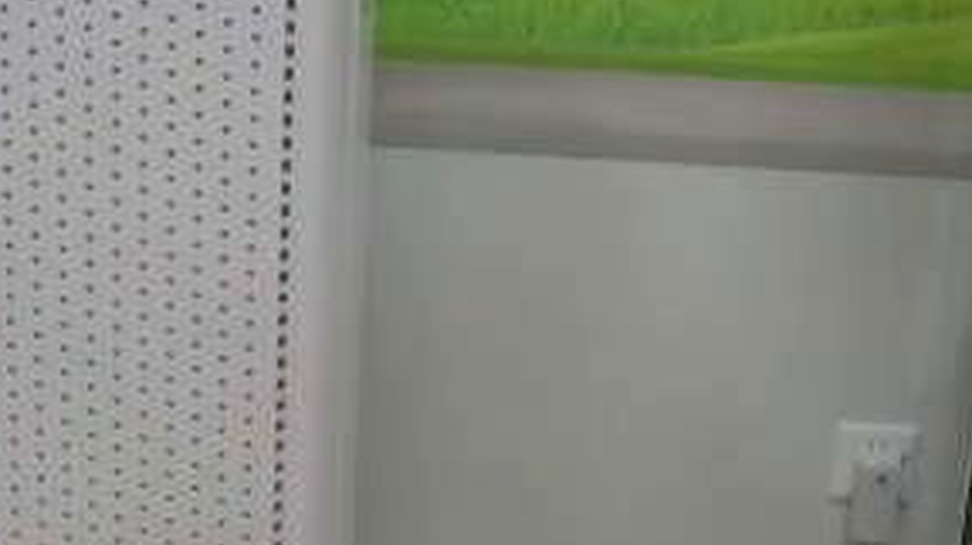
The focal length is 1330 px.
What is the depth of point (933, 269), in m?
1.364
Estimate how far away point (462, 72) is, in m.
1.323
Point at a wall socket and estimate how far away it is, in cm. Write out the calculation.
Position in the image: (875, 455)
Endpoints: (867, 543), (876, 425)
Apparent span = √((876 - 867)² + (543 - 425)²) = 118 px
Real span ≈ 12.5 cm
Distance = focal length · real span / apparent span = 1330 · 12.5 / 118 = 140.9 cm
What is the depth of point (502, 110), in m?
1.332
